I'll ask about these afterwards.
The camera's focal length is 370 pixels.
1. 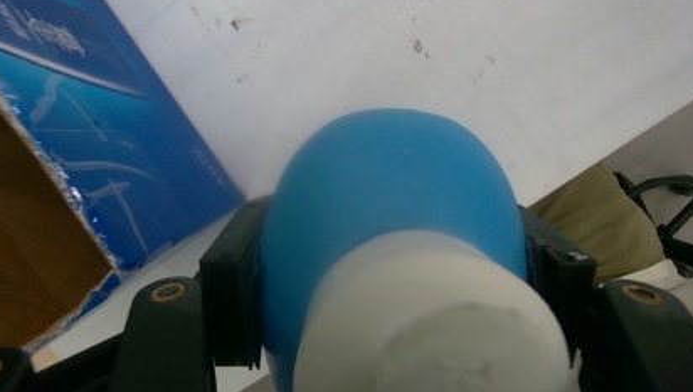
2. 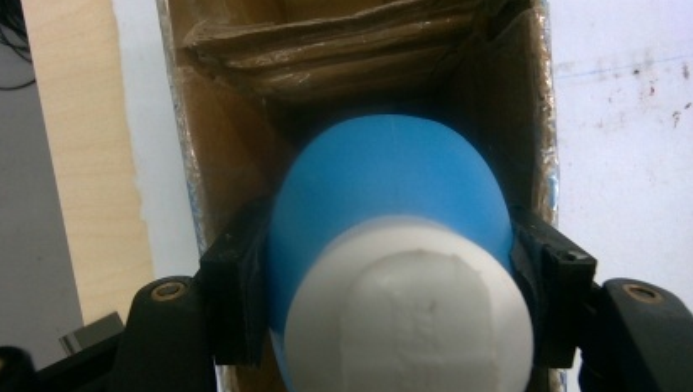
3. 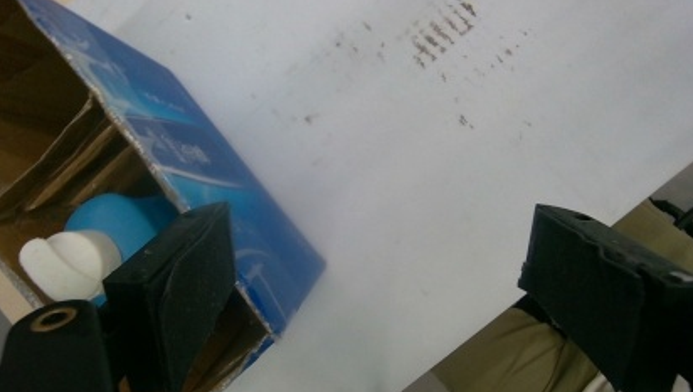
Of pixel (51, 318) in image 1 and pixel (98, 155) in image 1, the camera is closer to pixel (98, 155) in image 1.
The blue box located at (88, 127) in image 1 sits 7 inches from the camera.
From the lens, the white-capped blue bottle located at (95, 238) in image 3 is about 7 inches away.
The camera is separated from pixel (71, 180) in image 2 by 12 inches.
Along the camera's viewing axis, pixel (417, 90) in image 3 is 13 inches out.
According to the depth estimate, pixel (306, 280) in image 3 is 11 inches from the camera.
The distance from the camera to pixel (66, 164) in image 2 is 12 inches.
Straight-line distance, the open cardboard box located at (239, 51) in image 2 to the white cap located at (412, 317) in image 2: 4 inches.
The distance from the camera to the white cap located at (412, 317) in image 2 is 2 inches.
